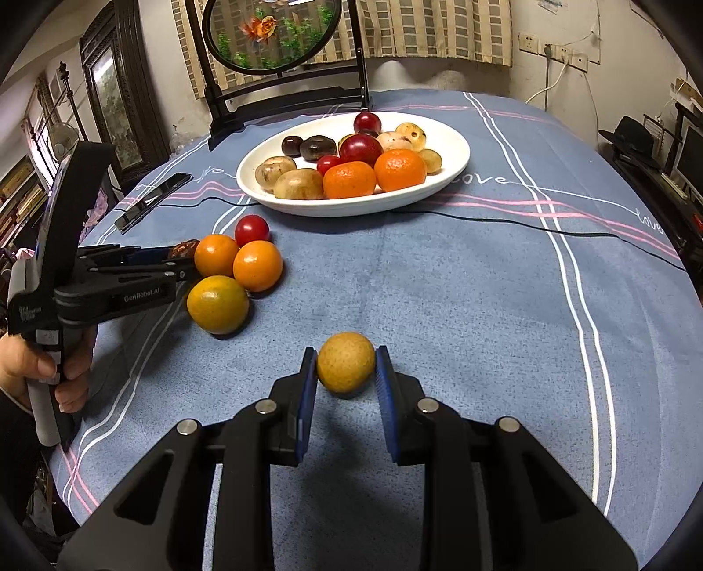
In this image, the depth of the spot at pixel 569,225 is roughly 173 mm.
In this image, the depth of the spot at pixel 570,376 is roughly 109 mm.
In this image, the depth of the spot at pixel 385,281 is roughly 172 mm.
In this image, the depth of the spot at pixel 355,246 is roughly 199 mm.
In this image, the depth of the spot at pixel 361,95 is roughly 406 mm.
